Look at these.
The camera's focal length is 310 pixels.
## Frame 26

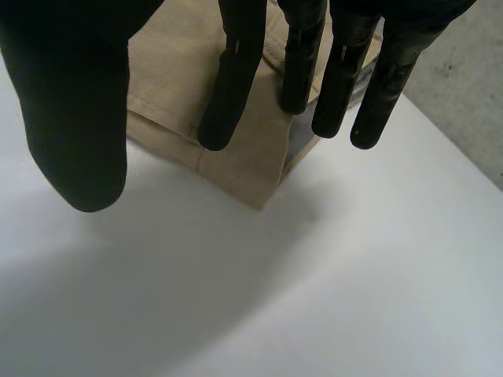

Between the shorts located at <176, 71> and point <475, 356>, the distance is 24.5 centimeters.
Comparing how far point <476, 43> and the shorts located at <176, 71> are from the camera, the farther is point <476, 43>.
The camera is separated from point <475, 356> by 19.0 centimeters.
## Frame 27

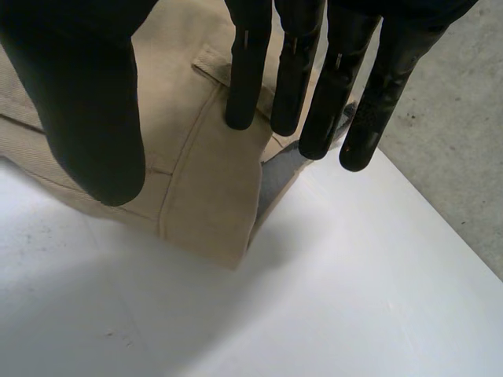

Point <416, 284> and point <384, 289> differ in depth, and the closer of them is point <384, 289>.
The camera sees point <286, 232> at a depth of 21.3 centimeters.
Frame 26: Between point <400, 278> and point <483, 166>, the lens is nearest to point <400, 278>.
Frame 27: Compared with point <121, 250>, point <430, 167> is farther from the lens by 39.2 centimeters.
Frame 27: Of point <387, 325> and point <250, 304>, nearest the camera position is point <250, 304>.
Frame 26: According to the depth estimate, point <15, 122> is 12.6 centimeters from the camera.
